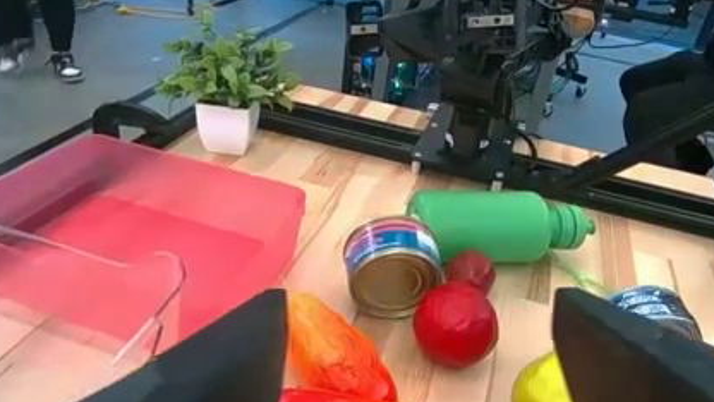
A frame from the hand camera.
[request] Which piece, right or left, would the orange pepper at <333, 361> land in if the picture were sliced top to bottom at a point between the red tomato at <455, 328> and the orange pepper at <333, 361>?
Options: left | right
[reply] left
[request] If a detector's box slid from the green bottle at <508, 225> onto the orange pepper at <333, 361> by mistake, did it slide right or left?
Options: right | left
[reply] left
